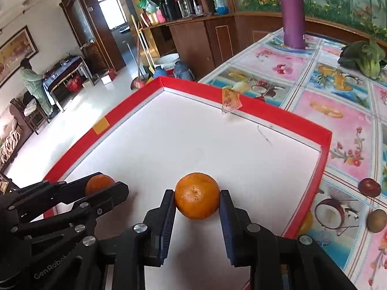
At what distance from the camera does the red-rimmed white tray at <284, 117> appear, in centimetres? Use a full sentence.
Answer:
From the lens, the red-rimmed white tray at <284, 117> is about 16.5 centimetres away.
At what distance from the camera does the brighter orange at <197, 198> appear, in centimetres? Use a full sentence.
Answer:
From the lens, the brighter orange at <197, 198> is about 11.0 centimetres away.
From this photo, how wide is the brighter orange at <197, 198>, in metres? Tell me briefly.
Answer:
The brighter orange at <197, 198> is roughly 0.030 metres across.
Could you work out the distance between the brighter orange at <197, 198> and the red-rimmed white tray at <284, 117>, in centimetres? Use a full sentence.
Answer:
distance from the brighter orange at <197, 198> to the red-rimmed white tray at <284, 117> is roughly 12.5 centimetres
